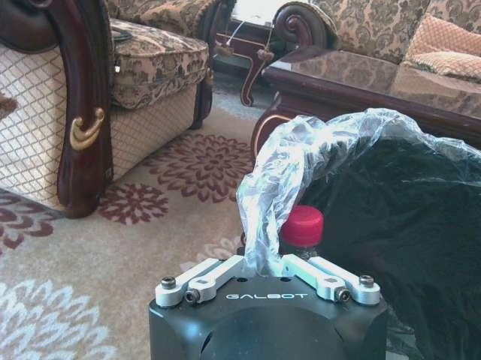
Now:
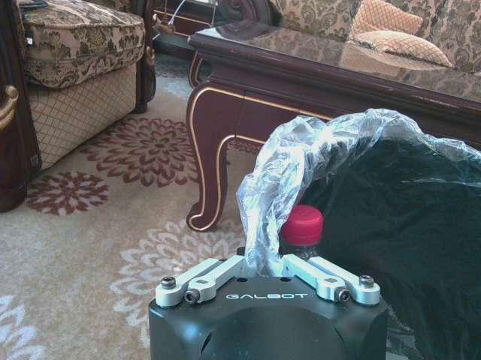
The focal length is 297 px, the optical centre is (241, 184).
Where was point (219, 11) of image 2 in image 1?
[274, 33]
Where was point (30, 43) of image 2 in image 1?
[117, 70]
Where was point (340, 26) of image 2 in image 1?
[396, 47]
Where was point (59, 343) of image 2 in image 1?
[128, 346]
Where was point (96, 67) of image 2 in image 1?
[166, 90]
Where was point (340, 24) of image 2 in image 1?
[397, 44]
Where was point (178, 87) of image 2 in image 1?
[230, 104]
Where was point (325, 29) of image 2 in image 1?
[380, 49]
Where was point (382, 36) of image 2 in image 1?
[443, 57]
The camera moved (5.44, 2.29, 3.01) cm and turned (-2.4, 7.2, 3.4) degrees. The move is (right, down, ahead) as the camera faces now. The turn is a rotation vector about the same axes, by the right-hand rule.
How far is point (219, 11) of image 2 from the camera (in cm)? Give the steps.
Same point in image 1: (274, 33)
Lens distortion: small
Corrected for the turn = (274, 33) rotated by (2.4, -7.2, -3.4) degrees = (227, 17)
Shift in x = 227 - 219 = 8 px, too small to triangulate
Estimated depth ≈ 165.4 cm
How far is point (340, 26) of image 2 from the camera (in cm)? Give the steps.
Same point in image 1: (396, 47)
Lens distortion: small
Corrected for the turn = (396, 47) rotated by (2.4, -7.2, -3.4) degrees = (346, 32)
Shift in x = 346 - 340 = 6 px, too small to triangulate
Estimated depth ≈ 206.4 cm
